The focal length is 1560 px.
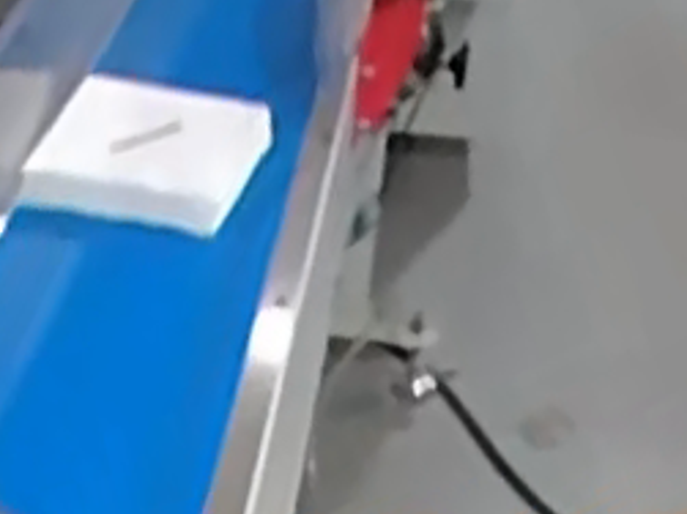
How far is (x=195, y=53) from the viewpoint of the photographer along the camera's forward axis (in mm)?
1177

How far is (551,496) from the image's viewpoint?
7.127ft

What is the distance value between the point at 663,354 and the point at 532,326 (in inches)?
7.29

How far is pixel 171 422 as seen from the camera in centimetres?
85.2

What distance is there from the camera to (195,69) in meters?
1.159

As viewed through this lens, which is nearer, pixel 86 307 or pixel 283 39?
pixel 86 307

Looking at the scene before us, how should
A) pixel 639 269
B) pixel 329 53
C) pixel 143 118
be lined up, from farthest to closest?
pixel 639 269 → pixel 329 53 → pixel 143 118

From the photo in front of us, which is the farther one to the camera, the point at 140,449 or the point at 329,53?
the point at 329,53

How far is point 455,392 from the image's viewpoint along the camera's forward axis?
2.145m

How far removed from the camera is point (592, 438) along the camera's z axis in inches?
85.48

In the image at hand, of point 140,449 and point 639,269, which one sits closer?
point 140,449

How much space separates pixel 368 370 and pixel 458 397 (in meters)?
0.134

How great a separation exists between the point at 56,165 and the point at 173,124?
9.9 cm

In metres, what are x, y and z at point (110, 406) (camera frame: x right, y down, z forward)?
(-0.123, 0.079, 0.820)

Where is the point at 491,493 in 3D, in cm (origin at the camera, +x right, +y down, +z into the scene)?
(20.8, 33.4, 223.6)

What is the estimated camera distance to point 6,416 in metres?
0.773

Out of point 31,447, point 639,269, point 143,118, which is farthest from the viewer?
point 639,269

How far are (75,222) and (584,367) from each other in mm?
1372

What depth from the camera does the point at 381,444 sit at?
2.123 metres

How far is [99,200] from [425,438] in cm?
136.0

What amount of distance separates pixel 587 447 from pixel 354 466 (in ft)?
1.071

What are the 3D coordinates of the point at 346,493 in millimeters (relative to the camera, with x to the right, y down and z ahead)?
(3, 315, 2092)

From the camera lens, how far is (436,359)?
7.093ft
